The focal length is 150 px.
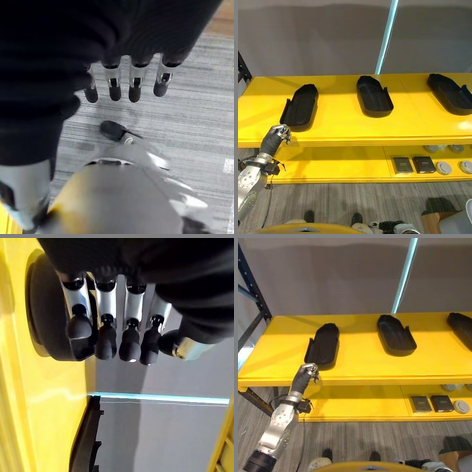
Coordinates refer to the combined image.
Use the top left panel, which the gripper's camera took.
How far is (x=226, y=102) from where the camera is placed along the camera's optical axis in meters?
0.61

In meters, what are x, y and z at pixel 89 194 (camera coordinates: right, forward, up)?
(-0.018, 0.099, -0.051)

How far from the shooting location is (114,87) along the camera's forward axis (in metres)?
0.20

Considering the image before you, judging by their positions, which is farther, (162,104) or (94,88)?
(162,104)

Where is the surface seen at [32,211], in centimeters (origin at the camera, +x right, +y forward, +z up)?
(-3.7, 6.4, -4.1)

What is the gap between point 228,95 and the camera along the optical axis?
1.994 ft

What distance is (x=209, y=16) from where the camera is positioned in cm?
6.8

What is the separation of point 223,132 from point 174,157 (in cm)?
20.3

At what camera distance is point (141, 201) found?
0.10m

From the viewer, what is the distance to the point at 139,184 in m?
0.12

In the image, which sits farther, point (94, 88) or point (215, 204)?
point (215, 204)

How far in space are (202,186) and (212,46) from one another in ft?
1.78

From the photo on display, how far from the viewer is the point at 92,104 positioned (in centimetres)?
62.1

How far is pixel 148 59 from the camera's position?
0.12 m

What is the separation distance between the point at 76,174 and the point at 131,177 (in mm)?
45

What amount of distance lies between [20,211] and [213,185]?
69.6 cm

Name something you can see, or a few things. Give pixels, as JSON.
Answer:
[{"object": "grey carpet", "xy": [217, 106]}]

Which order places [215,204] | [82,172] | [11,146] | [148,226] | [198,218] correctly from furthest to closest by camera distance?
1. [215,204]
2. [198,218]
3. [82,172]
4. [148,226]
5. [11,146]
